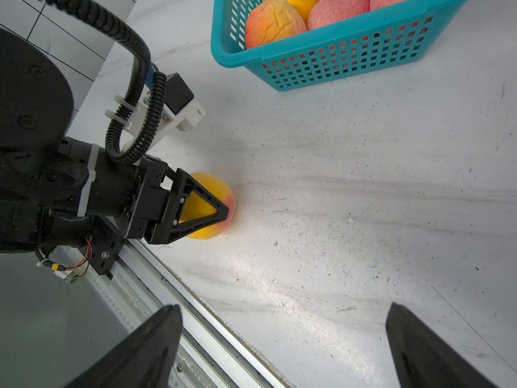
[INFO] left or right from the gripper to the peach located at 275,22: left
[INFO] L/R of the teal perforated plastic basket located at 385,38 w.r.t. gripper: right
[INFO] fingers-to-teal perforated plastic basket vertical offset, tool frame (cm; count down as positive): -12.1
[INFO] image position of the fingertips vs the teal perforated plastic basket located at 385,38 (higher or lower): lower
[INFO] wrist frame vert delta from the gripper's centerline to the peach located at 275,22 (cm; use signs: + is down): -13.6
